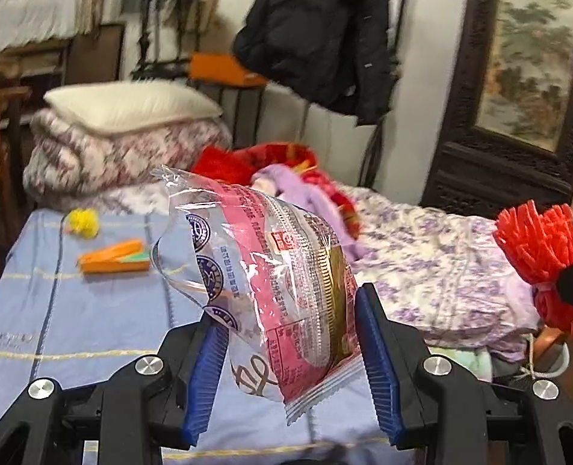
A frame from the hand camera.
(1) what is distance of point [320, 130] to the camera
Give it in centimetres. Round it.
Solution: 169cm
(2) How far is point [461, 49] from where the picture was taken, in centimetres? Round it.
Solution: 115cm
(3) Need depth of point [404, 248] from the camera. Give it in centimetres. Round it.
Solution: 105cm
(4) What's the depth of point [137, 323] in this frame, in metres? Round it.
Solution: 0.42m
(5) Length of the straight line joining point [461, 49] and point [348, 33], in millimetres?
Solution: 447mm
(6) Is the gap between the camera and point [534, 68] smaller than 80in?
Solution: yes
